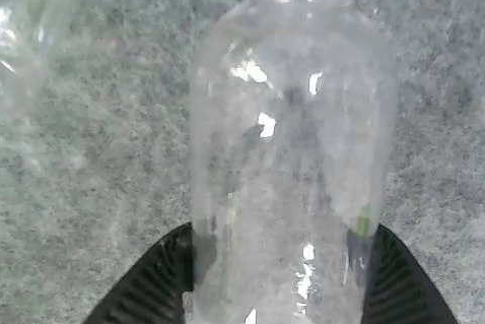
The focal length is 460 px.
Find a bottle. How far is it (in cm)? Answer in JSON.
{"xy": [294, 101], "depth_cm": 11.9}
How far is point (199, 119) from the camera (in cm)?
12.4
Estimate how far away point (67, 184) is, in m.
0.133
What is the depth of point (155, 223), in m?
0.140
